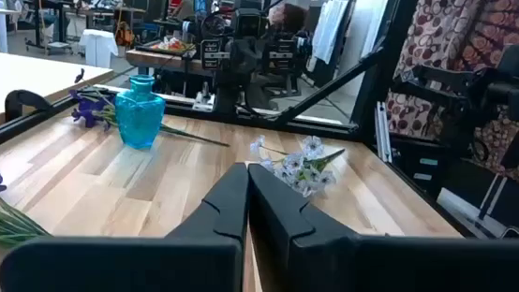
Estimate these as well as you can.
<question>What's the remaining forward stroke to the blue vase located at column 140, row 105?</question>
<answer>Approximately 38.9 cm.</answer>
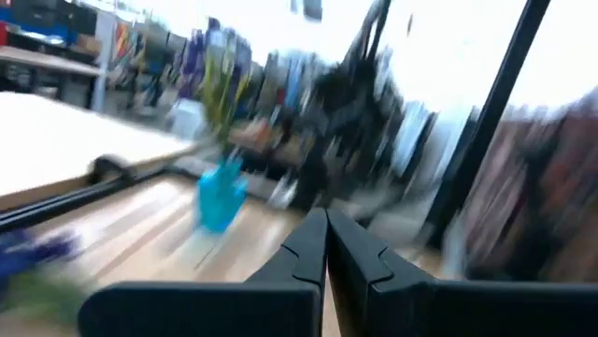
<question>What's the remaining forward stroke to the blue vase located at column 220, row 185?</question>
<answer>Approximately 39.3 cm.</answer>
